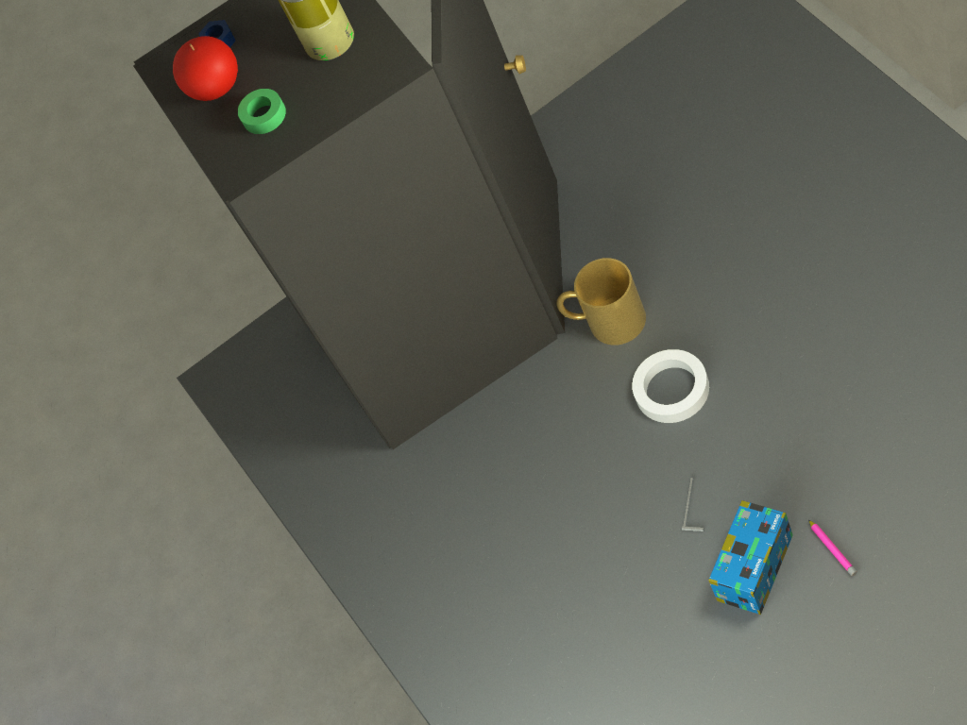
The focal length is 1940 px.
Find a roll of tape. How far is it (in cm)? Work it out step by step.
Pixel: (681, 407)
Edges: (638, 402), (704, 369)
Apparent size = sqrt((704 - 638)**2 + (402 - 369)**2) = 74 px
Real size ~ 10.8 cm
Depth = focal length * real size / apparent size = 1940 * 10.8 / 74 = 283.1 cm
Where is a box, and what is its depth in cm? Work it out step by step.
Pixel: (751, 557)
Edges: (731, 604), (770, 509)
Apparent size = sqrt((770 - 731)**2 + (604 - 509)**2) = 103 px
Real size ~ 13.9 cm
Depth = focal length * real size / apparent size = 1940 * 13.9 / 103 = 261.8 cm
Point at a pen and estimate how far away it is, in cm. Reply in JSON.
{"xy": [833, 548], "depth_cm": 262.9}
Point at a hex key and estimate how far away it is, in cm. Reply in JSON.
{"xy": [687, 510], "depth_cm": 272.4}
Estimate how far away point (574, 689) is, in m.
2.638
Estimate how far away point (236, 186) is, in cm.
238.6
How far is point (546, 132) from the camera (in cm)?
314.3
